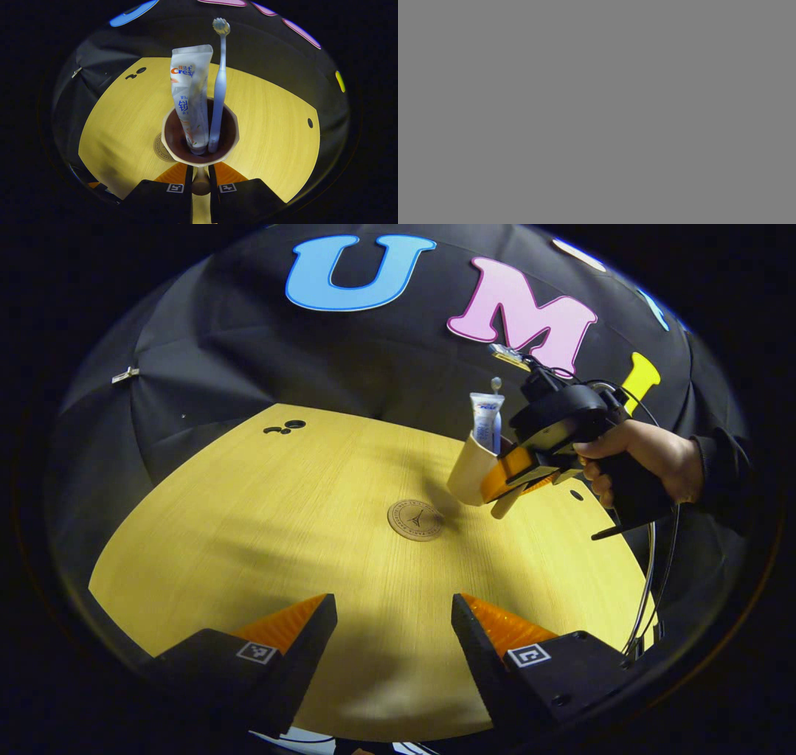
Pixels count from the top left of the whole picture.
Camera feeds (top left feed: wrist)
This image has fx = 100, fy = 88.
Q1. i wonder if the toothpaste located at [191, 103] is wider than 2.4 inches
A1. no

